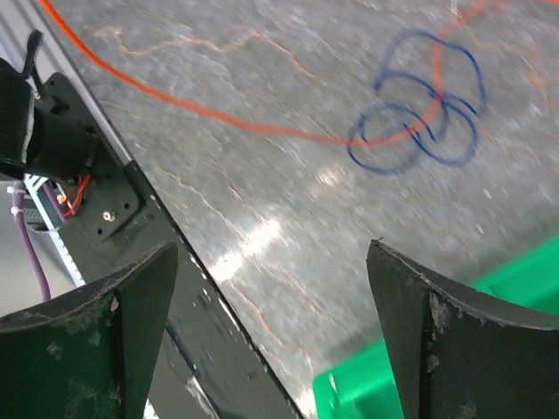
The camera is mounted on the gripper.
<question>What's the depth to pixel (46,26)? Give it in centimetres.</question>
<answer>40.8 centimetres, roughly.</answer>
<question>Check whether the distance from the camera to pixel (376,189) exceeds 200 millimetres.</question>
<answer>Yes</answer>
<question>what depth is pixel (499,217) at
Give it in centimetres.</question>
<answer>About 25.1 centimetres from the camera.</answer>
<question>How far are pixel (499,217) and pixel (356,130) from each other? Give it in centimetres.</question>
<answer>About 12.5 centimetres apart.</answer>
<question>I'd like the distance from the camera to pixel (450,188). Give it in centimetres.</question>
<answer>Around 26.2 centimetres.</answer>
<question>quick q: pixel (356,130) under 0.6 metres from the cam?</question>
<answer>Yes</answer>
